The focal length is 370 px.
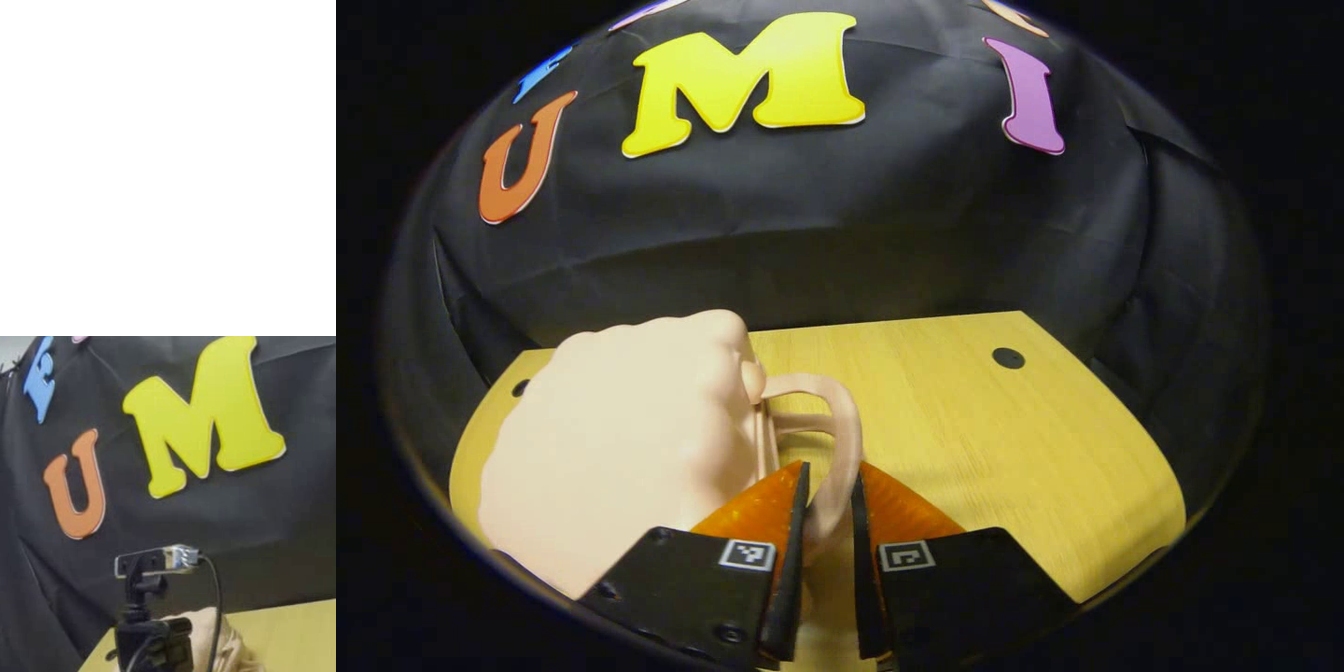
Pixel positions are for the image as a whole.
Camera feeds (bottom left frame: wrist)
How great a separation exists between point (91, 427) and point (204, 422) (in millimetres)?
309

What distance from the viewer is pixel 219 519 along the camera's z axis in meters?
0.80

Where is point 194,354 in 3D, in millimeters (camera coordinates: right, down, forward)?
(18, -370, 748)

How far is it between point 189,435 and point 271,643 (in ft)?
1.74

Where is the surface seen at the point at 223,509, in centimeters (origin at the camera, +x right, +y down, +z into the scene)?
(12.0, 1.4, 79.0)

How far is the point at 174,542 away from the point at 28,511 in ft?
1.71

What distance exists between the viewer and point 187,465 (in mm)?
807

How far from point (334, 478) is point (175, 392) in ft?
1.31

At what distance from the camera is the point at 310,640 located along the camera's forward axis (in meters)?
0.64

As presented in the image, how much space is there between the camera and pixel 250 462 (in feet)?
2.42

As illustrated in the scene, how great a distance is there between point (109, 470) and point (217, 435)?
0.29m

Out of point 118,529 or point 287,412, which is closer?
point 287,412

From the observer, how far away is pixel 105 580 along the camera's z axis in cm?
101.0

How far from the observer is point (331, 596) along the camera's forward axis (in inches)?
28.95

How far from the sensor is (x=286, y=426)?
687 millimetres

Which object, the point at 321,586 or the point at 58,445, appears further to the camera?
the point at 58,445

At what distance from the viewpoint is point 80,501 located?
98.6 cm

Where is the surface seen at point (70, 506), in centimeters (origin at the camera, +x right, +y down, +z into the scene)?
(-27.3, -1.2, 100.9)

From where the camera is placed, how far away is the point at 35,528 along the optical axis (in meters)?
1.10

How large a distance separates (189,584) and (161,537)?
15.2 centimetres
